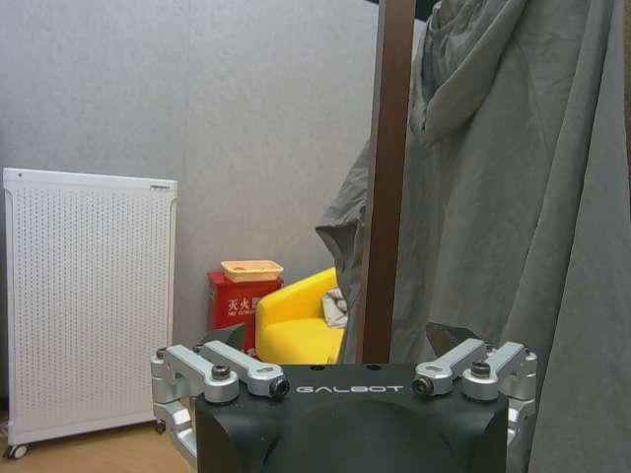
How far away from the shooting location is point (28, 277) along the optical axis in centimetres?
128.2

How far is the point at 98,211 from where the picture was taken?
135.3 centimetres

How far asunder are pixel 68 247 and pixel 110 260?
0.453 ft

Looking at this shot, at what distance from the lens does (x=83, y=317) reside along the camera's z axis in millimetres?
1367

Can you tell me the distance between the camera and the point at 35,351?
1.322m

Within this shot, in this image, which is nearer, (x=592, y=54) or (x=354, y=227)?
(x=592, y=54)

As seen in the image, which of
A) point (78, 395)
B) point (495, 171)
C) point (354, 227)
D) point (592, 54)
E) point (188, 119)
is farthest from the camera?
point (188, 119)

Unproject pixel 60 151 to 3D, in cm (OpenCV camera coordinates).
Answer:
(-108.6, -38.4, 164.1)

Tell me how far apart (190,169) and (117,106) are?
407mm

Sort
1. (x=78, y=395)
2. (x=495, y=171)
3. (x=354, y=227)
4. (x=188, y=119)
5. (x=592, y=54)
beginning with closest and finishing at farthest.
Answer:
(x=592, y=54), (x=495, y=171), (x=354, y=227), (x=78, y=395), (x=188, y=119)

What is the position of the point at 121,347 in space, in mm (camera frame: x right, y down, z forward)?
(-721, 391, 1433)

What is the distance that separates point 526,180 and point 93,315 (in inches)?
57.39

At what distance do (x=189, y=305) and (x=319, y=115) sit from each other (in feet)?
4.060

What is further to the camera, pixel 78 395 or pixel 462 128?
pixel 78 395

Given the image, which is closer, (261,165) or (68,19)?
(68,19)

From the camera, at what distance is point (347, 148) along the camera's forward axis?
227.5 cm

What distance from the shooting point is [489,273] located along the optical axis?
0.394 meters

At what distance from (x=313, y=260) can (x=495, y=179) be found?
1891 mm

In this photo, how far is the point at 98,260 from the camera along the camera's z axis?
1373 mm

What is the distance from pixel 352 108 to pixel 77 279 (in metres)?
1.642

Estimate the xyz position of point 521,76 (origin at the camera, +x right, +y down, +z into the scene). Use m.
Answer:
(0.199, -0.161, 0.377)

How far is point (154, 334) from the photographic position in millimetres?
1473

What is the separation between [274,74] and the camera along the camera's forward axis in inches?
79.37
